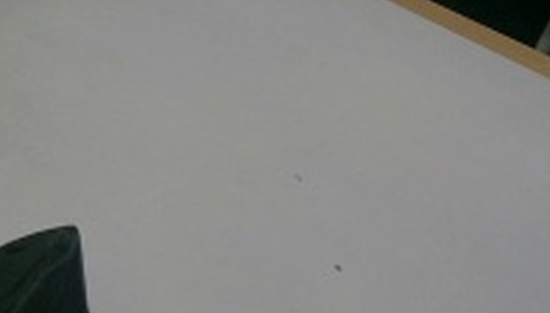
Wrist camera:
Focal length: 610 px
Let me know the depth of the spot at pixel 168,65. Report lengths in inches.
approx. 12.3 inches
Let me know the depth of the spot at pixel 319,244. Report lengths in inches.
approx. 9.0 inches
Let me know the depth of the spot at pixel 96,62. Report lengths in inches.
approx. 11.8 inches
Let me know the depth of the spot at pixel 71,113. Report lengths in inches.
approx. 10.3 inches
